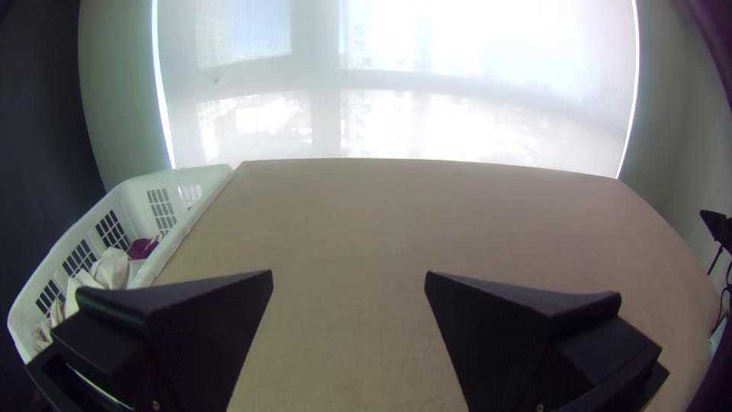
Where along the depth axis is pixel (357, 118), counting from the camera? Answer: 0.729 m
What depth does the camera see pixel (535, 134) at? Answer: 0.701 m
Who is nearer to the camera, pixel (297, 253) or pixel (218, 145)? Answer: Pixel (297, 253)
Depth to pixel (472, 120), please. Answer: 0.707 m
Depth check: which is nearer the camera, pixel (476, 289) or pixel (522, 98)? Answer: Pixel (476, 289)
Can you measure pixel (476, 289) to pixel (535, 134)? Answer: 0.916 m
